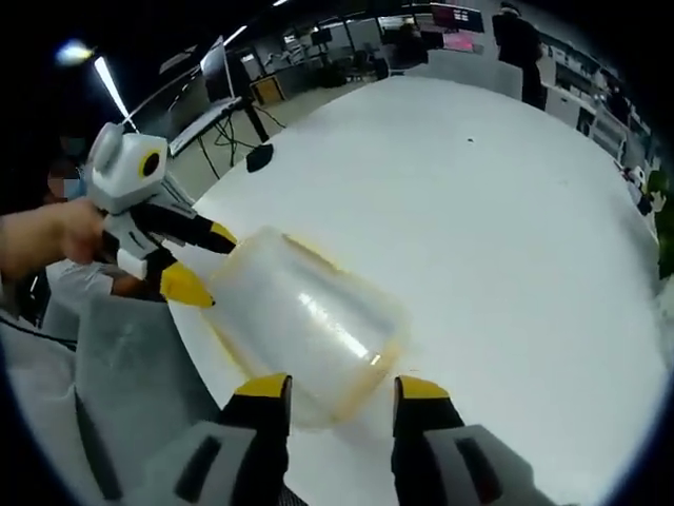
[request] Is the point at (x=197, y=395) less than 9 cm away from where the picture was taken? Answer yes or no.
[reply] no
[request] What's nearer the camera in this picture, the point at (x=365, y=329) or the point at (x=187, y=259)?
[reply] the point at (x=365, y=329)
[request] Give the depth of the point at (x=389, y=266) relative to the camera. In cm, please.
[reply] 24.3 cm
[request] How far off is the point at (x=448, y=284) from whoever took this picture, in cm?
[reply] 21.3 cm
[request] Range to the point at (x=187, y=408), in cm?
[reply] 19.5 cm
